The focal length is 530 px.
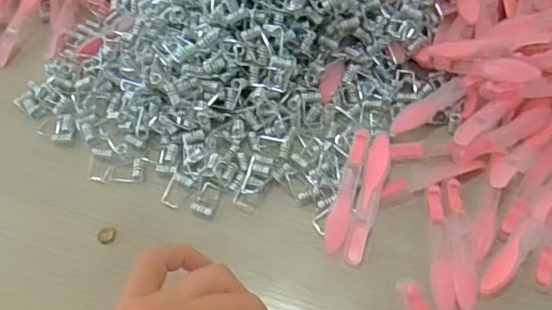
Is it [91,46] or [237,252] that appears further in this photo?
[91,46]

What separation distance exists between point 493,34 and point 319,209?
0.168m

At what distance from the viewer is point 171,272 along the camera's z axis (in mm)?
265

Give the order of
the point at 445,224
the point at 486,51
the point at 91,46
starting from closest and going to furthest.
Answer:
the point at 445,224 < the point at 486,51 < the point at 91,46

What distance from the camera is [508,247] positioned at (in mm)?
302

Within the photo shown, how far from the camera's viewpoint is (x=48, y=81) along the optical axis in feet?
1.243

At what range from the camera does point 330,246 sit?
31.2 cm

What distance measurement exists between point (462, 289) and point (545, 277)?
0.156ft

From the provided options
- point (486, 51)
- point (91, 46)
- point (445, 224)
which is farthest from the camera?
point (91, 46)

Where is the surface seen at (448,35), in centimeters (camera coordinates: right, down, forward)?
(11.7, -8.1, 36.0)

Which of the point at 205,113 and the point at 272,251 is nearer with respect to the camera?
the point at 272,251

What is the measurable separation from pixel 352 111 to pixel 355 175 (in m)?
0.059

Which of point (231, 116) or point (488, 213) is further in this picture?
point (231, 116)

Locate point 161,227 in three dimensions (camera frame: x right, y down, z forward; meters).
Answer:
(-0.070, 0.044, 0.323)

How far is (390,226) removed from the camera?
32.2 cm

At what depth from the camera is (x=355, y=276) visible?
304 mm

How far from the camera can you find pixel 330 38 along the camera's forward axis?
365mm

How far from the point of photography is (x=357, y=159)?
327mm

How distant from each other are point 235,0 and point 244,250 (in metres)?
0.166

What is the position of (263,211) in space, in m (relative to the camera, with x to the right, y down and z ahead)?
(-0.008, 0.035, 0.330)

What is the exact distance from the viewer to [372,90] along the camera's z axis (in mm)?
364

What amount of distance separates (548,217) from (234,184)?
0.617 ft

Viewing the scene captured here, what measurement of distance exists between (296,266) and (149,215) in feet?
0.316
